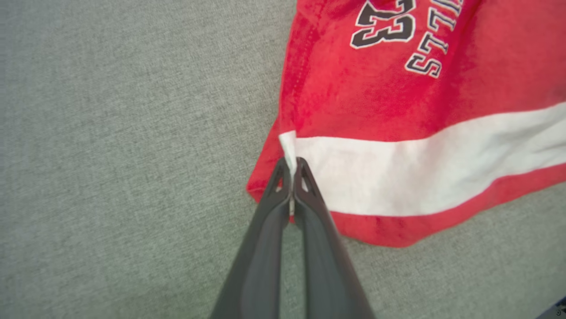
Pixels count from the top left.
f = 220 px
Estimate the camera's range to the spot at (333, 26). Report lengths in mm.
119 mm
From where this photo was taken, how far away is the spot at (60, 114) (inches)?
4.5 in
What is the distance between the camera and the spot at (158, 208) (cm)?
10.2 cm
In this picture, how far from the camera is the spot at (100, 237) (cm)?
9.9 cm
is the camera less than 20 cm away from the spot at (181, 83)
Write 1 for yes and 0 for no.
1
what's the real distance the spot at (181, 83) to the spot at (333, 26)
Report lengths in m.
0.090 m
